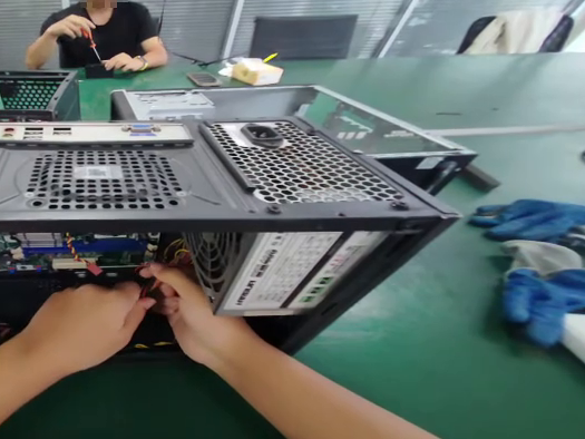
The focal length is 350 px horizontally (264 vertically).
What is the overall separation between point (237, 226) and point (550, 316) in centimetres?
47.5

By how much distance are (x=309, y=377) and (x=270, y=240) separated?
0.172 m

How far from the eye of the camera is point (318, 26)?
6.296 feet

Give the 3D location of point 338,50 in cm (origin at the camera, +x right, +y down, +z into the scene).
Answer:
(19.6, -108.2, 204.3)

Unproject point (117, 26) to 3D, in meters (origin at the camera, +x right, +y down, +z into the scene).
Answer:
(-0.580, -0.981, 1.196)

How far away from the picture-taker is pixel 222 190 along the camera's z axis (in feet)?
0.672

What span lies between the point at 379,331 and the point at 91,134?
42.1cm

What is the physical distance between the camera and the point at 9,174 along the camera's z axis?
156mm

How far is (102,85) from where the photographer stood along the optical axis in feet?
3.476

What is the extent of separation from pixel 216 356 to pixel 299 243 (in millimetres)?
165

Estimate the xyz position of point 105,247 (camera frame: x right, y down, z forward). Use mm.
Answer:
(-185, 43, 354)

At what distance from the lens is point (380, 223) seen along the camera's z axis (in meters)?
0.222

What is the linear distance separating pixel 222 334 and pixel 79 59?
1.561 metres

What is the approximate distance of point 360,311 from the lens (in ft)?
1.684

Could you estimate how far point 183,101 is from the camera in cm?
63.6

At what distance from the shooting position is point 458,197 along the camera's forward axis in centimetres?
87.1

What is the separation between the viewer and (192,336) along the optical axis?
31.3cm

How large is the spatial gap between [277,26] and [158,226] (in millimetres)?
1970
